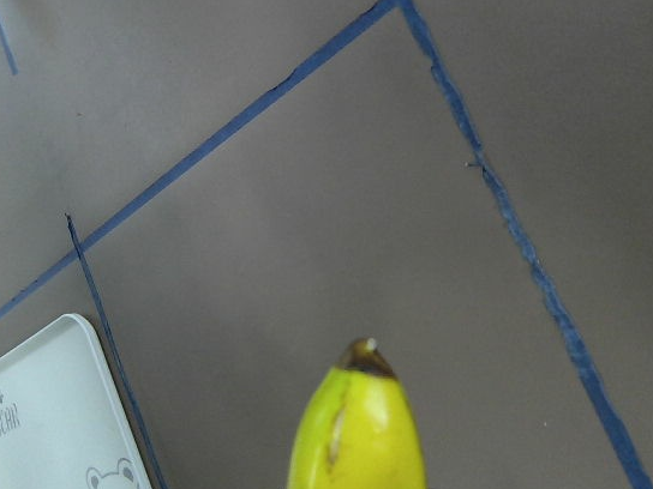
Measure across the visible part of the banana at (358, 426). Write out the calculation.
Physical span ≈ 2.8 cm
Endpoints: (299, 426), (415, 426)
Span in the image = 415 - 299 = 116 px
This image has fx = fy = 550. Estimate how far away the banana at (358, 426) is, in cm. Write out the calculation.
Depth = focal length · physical span / span in the image = 550 · 2.8 / 116 = 13.3 cm
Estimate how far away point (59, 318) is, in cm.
57.6
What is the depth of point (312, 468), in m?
0.126
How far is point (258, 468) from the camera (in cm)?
44.2
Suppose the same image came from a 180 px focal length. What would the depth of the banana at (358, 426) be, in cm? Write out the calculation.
Depth = focal length · physical span / span in the image = 180 · 2.8 / 116 = 4.3 cm
